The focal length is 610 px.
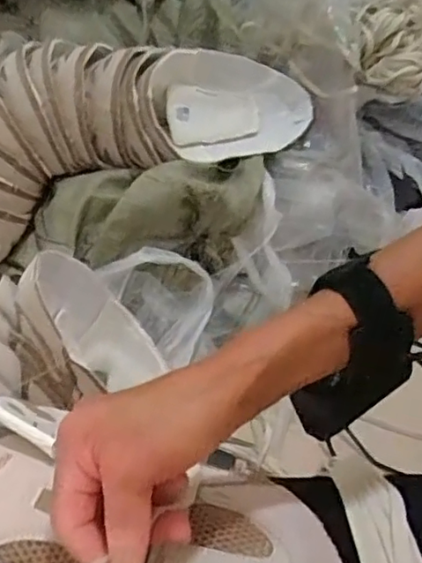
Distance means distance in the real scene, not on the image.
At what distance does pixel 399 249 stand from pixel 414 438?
1.627ft

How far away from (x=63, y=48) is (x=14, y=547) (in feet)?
2.028

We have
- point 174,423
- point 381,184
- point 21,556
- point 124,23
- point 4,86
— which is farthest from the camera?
point 124,23

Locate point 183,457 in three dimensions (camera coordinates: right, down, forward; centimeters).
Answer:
(-1.2, 7.5, 26.7)

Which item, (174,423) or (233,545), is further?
(233,545)

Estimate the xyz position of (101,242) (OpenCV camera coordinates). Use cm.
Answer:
(-13.0, -4.8, 72.3)

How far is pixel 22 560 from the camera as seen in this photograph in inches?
11.68

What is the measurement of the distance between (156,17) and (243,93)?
0.220 metres

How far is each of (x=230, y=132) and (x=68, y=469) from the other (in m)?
0.642

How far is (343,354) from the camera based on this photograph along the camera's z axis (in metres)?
0.303

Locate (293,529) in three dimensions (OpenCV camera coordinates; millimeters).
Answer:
(43, 127, 321)

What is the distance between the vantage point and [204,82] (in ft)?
2.660

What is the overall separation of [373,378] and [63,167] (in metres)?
0.534

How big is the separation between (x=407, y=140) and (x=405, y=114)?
4.8 centimetres

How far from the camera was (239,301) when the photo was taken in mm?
747

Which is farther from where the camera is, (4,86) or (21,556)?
(4,86)

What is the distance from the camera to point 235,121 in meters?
0.837

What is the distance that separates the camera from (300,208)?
75.6cm

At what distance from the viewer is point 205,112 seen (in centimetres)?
81.9

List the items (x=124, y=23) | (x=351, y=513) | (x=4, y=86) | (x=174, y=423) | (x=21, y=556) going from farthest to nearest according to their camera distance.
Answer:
(x=124, y=23) → (x=4, y=86) → (x=351, y=513) → (x=21, y=556) → (x=174, y=423)

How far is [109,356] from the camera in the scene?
2.334ft

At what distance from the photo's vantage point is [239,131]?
84.2 cm

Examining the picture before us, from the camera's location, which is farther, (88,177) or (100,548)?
(88,177)
